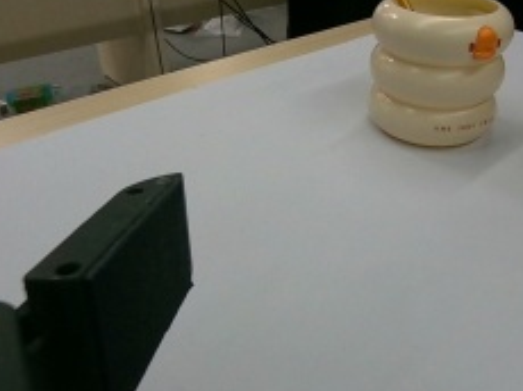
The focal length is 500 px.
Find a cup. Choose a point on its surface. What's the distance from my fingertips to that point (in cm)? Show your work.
Where the fingertips would meet: pixel (378, 198), depth ≈ 11.4 cm
Cup: pixel (444, 39), depth ≈ 32.8 cm
Forward = object depth - fingertip depth = 32.8 - 11.4 = 21.4 cm
Right of the fingertips ≈ 6.2 cm
Down from the fingertips ≈ -9.2 cm
Distance = √(forward² + right² + down²) = √(21.4² + 6.2² + (-9.2)²) = 24.1 cm
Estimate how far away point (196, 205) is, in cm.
31.4
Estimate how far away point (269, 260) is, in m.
0.274
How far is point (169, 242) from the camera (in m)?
0.085
